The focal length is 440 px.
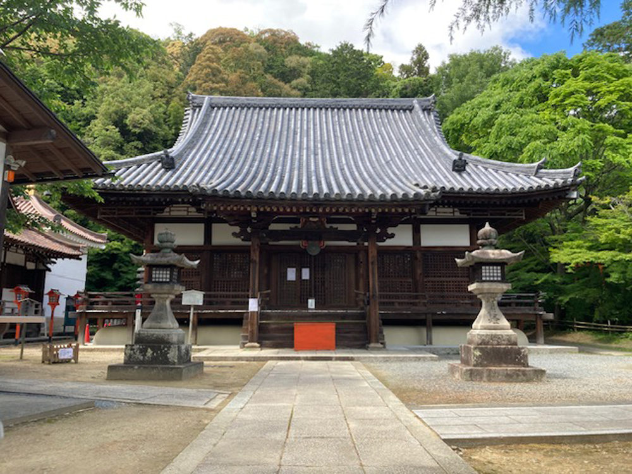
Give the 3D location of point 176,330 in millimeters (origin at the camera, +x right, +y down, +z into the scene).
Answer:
(-2597, 1741, 8211)

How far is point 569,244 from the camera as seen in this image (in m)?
16.2

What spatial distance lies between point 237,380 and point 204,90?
34904mm

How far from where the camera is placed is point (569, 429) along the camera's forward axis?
4.36 m

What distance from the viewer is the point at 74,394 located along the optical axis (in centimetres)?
605

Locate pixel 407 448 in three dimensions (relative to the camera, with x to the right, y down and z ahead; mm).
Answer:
(771, 1785, 3736)

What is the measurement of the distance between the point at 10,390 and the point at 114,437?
3150 millimetres

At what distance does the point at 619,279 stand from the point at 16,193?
58.0ft

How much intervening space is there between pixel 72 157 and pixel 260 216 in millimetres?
6873

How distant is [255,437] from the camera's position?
4074 millimetres

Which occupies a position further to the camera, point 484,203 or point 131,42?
point 484,203

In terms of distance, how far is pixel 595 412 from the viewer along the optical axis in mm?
5137

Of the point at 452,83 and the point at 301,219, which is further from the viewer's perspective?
the point at 452,83

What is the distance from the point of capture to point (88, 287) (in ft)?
90.9

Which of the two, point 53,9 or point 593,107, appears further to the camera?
point 593,107

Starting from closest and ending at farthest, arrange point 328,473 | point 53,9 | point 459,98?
point 328,473 → point 53,9 → point 459,98

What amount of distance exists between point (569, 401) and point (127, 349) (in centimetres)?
709

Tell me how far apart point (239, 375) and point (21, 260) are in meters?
16.7

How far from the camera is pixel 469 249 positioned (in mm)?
14188

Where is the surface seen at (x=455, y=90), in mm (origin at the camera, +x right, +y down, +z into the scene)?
(11208, -11818, 35594)

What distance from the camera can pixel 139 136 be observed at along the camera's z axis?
1409 inches

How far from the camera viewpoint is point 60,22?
749cm

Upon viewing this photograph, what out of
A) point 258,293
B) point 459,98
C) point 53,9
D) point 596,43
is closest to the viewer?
point 53,9
